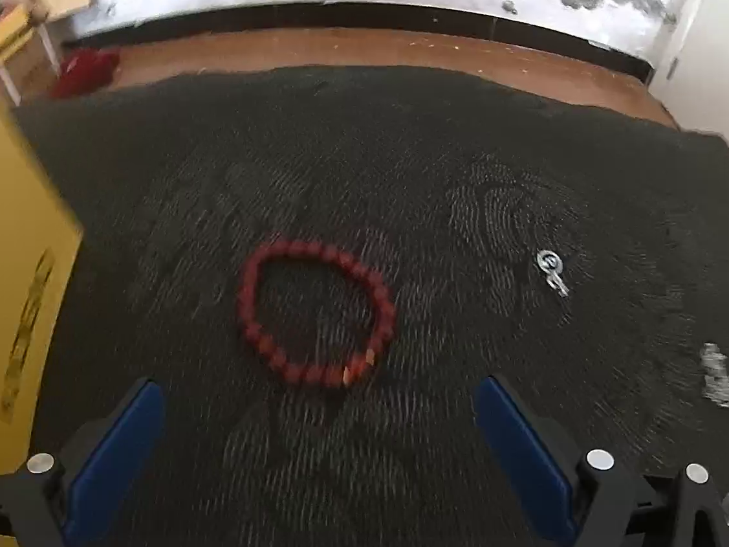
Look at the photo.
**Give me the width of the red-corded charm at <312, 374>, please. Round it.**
About 6 cm.

